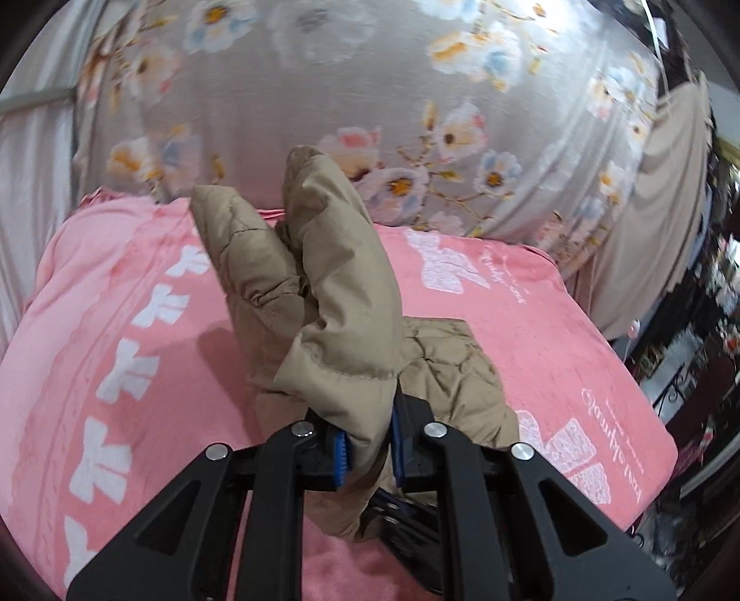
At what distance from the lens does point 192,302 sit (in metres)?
0.441

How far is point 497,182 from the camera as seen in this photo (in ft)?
2.498

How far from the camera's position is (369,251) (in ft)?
0.343

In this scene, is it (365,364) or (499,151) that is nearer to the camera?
(365,364)

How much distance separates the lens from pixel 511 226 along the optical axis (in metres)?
0.861

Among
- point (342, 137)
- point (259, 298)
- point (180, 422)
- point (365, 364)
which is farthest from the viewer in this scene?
point (342, 137)

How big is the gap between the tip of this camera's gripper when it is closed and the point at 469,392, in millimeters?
240

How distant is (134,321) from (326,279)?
1.513 feet

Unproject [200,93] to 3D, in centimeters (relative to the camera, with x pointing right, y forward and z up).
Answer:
(-38.1, 42.7, 46.4)

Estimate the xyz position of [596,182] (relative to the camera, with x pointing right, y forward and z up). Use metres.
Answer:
(0.797, 0.698, 0.411)

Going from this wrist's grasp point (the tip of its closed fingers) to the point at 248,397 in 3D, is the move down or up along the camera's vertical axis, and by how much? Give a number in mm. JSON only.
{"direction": "down", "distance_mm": 92}

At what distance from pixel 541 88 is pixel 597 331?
0.758 m

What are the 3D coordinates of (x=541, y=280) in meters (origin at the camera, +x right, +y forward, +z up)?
(0.588, 0.848, 0.065)

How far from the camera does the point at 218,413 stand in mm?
298

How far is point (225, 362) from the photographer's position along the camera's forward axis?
1.194ft

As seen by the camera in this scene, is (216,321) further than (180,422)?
Yes

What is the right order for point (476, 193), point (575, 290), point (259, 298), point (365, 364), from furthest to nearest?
point (575, 290)
point (476, 193)
point (259, 298)
point (365, 364)

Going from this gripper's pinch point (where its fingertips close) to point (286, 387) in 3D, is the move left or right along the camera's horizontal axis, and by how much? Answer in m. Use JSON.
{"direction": "left", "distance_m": 0.026}

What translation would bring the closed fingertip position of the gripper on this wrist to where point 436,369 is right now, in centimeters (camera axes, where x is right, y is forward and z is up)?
(8.5, 22.0, -5.4)

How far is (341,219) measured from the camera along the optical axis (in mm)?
105

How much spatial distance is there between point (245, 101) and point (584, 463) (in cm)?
96.2

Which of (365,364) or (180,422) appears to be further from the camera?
(180,422)

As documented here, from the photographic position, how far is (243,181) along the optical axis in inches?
24.64

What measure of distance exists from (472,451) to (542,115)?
3.065 feet

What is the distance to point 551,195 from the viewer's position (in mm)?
778

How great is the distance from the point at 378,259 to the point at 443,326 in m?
0.358
